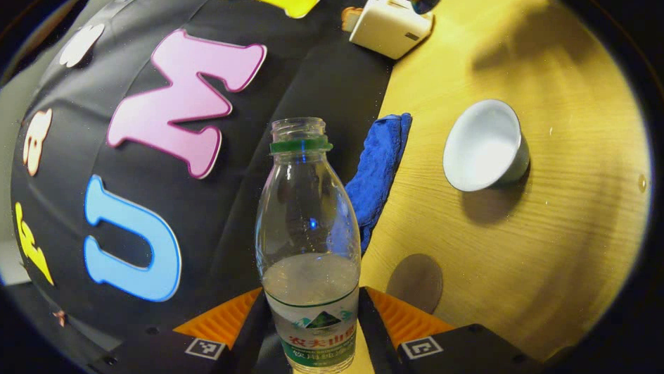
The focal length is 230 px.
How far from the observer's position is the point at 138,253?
35.7cm

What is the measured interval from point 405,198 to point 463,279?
6.87 inches

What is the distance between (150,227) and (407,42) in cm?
76.1

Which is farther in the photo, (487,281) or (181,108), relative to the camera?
(181,108)

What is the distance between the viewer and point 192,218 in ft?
1.32

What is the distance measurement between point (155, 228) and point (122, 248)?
14.0cm

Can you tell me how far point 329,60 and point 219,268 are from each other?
0.62 m

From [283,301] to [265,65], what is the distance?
0.51 m

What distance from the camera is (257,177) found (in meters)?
0.45

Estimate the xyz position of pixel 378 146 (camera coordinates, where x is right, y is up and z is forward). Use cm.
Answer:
(9.3, 9.0, 42.9)

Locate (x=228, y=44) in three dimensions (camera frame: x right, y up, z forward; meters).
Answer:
(-0.230, 0.382, 0.383)

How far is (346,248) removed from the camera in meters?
0.11

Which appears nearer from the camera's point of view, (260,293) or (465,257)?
(260,293)

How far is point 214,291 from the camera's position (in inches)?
17.22

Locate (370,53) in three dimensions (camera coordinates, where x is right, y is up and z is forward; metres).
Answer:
(0.115, 0.406, 0.506)

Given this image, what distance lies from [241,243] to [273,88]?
15.54 inches

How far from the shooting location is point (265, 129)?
44.0 centimetres

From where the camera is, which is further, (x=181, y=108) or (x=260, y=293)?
(x=181, y=108)

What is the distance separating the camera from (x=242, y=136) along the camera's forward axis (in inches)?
16.71

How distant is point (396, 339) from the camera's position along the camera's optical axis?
7.8cm

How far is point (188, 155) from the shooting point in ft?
1.26

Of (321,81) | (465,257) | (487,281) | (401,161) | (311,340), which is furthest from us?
(321,81)

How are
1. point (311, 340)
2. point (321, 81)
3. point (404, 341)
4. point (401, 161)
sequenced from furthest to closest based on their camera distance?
1. point (321, 81)
2. point (401, 161)
3. point (311, 340)
4. point (404, 341)
